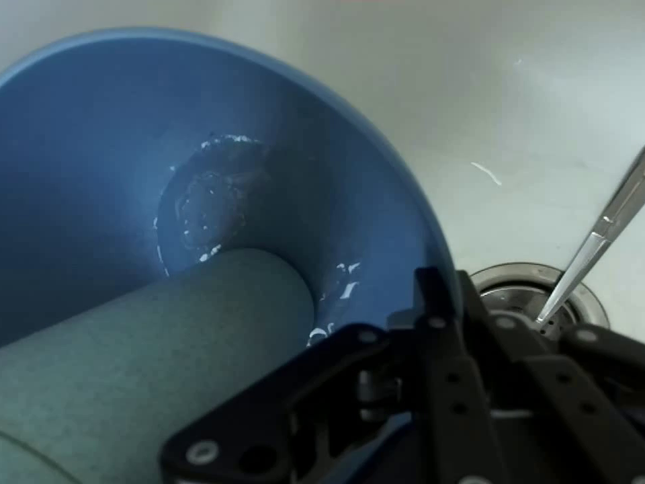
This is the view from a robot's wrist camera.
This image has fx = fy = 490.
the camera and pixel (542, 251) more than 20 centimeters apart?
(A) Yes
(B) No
A
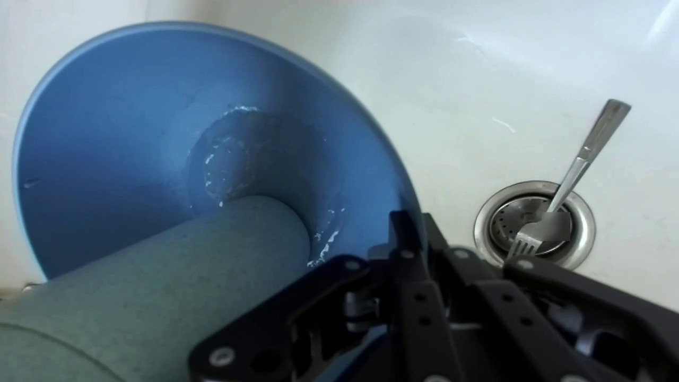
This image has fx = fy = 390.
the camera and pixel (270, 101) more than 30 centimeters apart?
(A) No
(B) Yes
A
